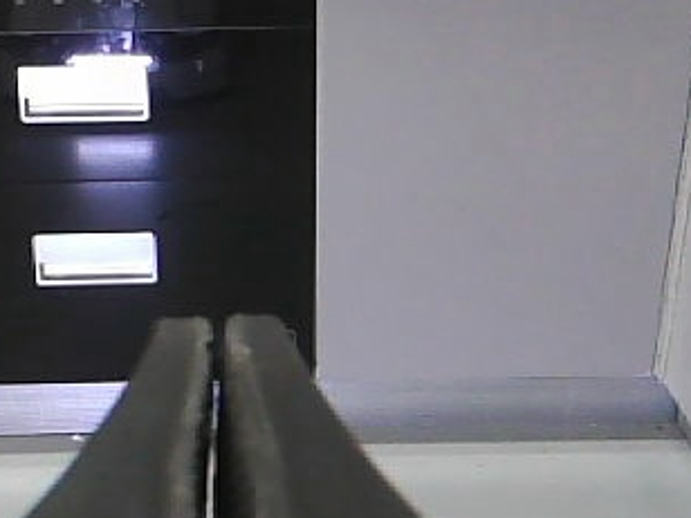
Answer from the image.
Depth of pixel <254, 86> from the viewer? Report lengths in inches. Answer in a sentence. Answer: The distance between the lens and pixel <254, 86> is 54.1 in.
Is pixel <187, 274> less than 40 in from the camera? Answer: Nope
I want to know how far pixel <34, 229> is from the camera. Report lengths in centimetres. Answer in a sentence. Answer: The camera sees pixel <34, 229> at a depth of 144.5 cm.
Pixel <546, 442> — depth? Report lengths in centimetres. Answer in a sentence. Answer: The camera is separated from pixel <546, 442> by 166.7 cm.
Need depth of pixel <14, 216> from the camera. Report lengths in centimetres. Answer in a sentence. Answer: Relative to the camera, pixel <14, 216> sits at a depth of 143.1 cm.
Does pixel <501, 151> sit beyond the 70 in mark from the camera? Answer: Nope
